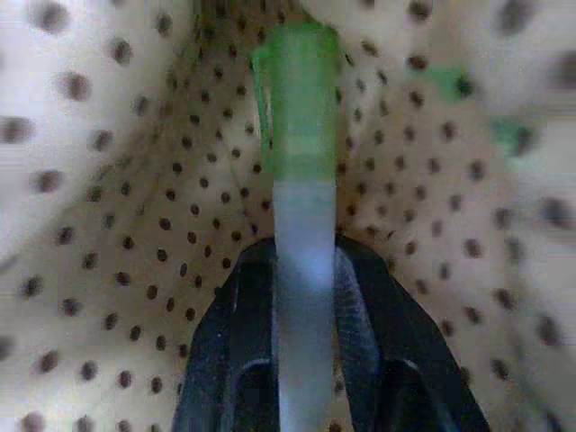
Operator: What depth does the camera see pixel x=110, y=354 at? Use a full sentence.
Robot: Pixel x=110, y=354 lies at roughly 0.081 metres from the camera.
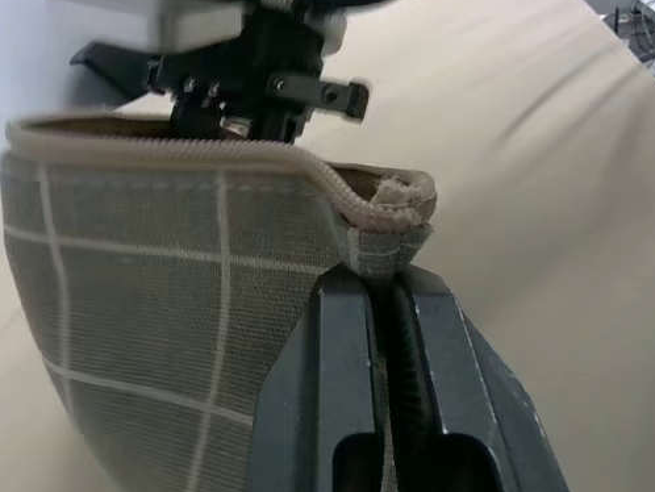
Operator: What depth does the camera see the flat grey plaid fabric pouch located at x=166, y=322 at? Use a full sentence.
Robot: The flat grey plaid fabric pouch located at x=166, y=322 lies at roughly 0.131 metres from the camera.
